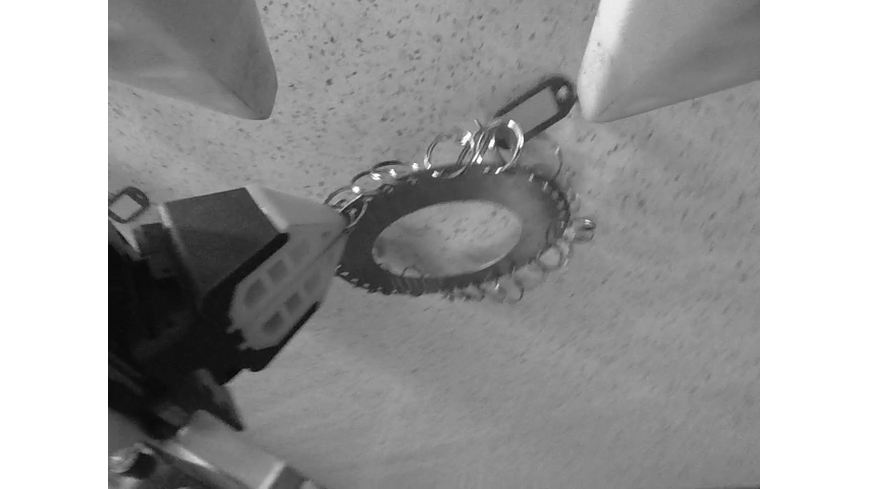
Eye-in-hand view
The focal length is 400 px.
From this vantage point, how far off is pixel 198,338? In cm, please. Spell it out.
thirteen centimetres
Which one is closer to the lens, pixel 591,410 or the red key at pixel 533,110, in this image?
the red key at pixel 533,110
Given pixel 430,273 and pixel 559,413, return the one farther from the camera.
pixel 559,413
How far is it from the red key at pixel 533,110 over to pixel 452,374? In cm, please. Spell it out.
twenty-six centimetres
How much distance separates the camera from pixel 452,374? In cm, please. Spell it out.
thirty-seven centimetres
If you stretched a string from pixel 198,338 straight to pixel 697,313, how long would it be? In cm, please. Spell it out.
twenty-nine centimetres
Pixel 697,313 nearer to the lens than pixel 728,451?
yes
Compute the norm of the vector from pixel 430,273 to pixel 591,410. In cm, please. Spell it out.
twenty-one centimetres
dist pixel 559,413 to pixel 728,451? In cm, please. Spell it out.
fifteen centimetres
